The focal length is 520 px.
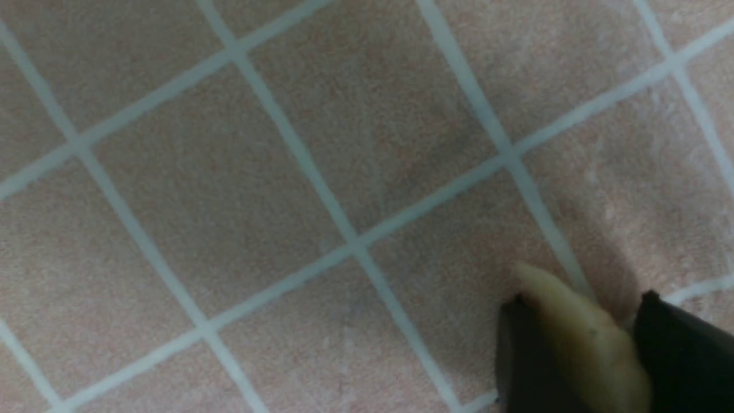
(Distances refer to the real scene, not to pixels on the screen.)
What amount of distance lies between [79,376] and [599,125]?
13.6 centimetres

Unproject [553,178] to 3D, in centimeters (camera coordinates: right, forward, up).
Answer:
(4.2, 12.3, 0.9)

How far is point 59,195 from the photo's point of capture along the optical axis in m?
0.118

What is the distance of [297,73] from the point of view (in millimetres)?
117

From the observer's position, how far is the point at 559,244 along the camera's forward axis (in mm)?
126

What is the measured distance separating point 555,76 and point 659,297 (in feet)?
0.185

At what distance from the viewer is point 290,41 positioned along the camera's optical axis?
11.6 cm

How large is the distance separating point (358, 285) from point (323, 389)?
0.091 ft

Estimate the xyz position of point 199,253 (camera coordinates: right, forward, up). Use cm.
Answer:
(-4.1, 12.1, -0.9)

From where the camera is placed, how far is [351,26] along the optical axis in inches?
4.57

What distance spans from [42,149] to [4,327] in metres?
0.043

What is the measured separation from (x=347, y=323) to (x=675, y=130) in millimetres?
90

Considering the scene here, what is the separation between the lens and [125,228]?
0.119 meters

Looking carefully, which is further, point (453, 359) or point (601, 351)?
point (453, 359)

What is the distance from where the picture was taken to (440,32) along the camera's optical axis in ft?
0.385

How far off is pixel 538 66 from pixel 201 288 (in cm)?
9.4

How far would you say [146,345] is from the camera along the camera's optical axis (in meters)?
0.124

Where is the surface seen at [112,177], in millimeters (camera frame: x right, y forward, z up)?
(-60, 118, 9)

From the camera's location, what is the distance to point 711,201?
126 millimetres
